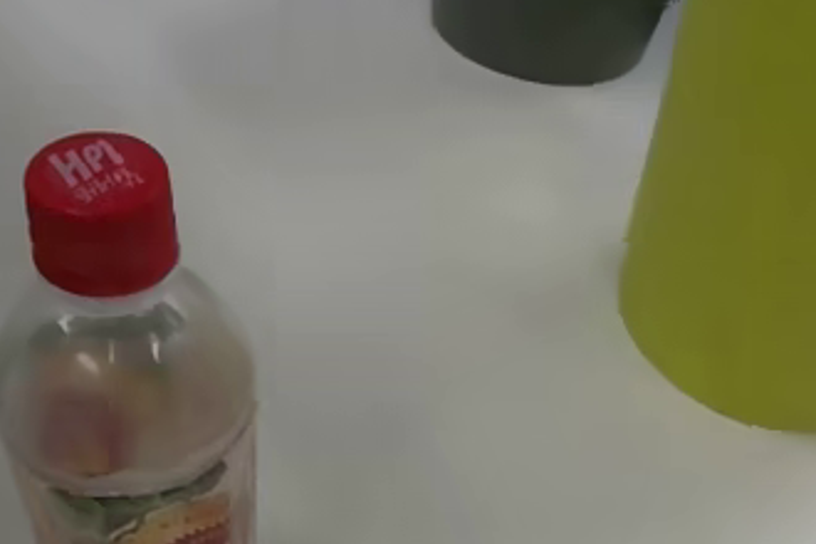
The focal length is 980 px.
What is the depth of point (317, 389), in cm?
45.1
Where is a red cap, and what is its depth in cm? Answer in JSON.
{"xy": [87, 211], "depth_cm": 19.3}
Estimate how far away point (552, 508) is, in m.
0.421
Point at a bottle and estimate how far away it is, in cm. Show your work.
Location: (124, 414)
Endpoints: (11, 461), (253, 381)
Size in the image = √((253 - 11)² + (461 - 381)²) = 255 px
Actual size ≈ 6.2 cm
Distance = focal length · actual size / size in the image = 980 · 6.2 / 255 = 23.8 cm
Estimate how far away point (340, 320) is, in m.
0.483
